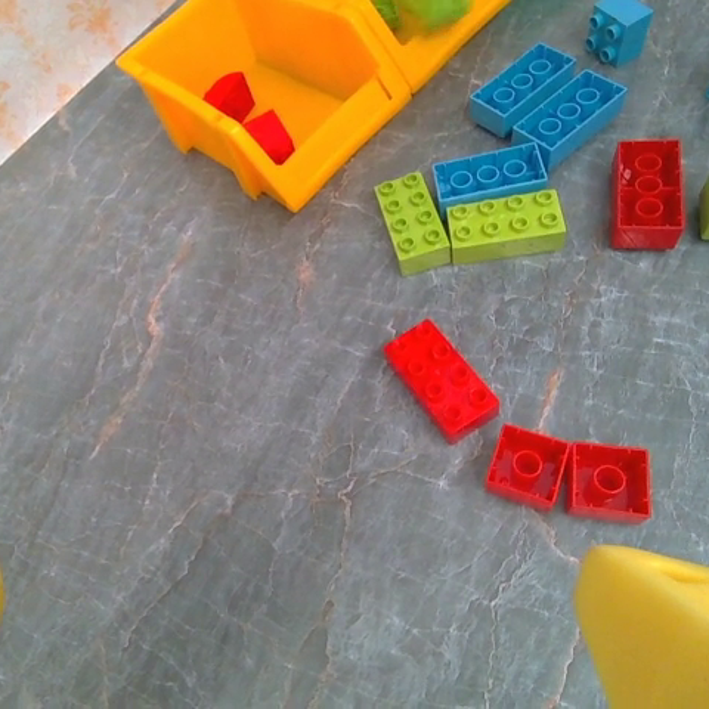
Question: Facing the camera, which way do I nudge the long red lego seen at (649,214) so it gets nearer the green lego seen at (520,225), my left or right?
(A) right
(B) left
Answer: A

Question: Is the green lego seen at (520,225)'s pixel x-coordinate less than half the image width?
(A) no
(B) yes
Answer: A

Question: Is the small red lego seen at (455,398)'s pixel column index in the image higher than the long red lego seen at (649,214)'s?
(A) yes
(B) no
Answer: B

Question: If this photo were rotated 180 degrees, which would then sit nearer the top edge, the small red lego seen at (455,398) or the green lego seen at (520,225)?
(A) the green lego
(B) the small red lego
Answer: B

